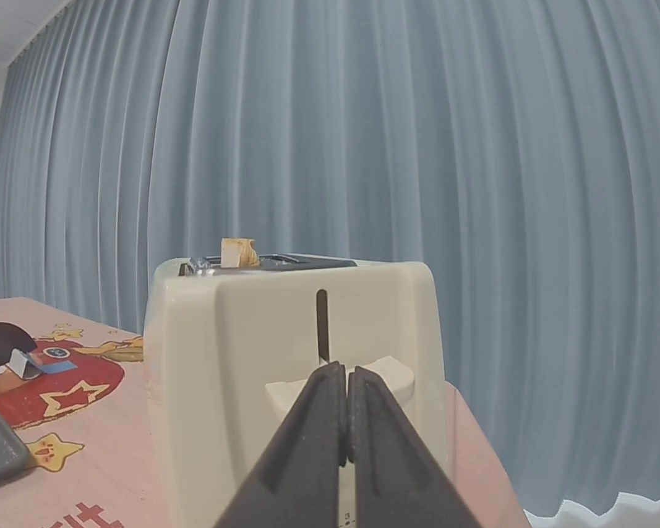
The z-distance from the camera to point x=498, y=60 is 28.4 inches.
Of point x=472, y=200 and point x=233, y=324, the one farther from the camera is point x=472, y=200.
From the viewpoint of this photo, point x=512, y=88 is 28.6 inches away.
